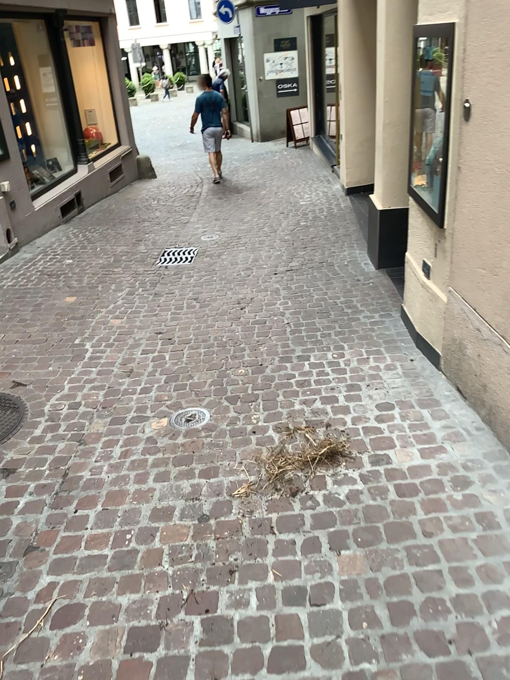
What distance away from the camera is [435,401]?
109 inches

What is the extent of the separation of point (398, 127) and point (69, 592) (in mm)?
3699

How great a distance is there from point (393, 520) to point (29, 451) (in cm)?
174

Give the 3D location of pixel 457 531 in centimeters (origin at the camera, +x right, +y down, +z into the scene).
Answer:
(71, 69, 197)

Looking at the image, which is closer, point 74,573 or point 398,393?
point 74,573

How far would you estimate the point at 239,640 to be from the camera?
5.53 feet

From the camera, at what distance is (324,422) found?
8.93 ft

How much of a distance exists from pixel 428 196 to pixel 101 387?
2132 millimetres

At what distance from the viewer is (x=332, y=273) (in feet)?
15.4

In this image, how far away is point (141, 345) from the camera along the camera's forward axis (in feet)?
12.4

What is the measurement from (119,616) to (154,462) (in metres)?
0.82

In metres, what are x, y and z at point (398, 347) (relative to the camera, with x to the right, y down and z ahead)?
(0.87, 0.09, 3.40)

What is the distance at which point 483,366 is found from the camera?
8.11ft

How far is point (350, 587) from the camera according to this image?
1.82m

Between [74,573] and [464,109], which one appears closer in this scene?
[74,573]

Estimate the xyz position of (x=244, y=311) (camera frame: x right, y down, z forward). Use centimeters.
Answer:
(-7, -16, 417)

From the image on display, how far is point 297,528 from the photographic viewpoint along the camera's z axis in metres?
2.09

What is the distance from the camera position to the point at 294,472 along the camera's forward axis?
7.82ft

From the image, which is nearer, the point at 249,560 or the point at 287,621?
the point at 287,621

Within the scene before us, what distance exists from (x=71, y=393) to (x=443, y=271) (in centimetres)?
214

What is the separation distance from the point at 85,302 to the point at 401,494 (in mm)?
3196

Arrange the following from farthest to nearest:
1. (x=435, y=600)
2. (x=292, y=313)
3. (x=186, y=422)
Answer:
(x=292, y=313)
(x=186, y=422)
(x=435, y=600)

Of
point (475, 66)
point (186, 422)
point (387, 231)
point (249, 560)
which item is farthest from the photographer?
point (387, 231)
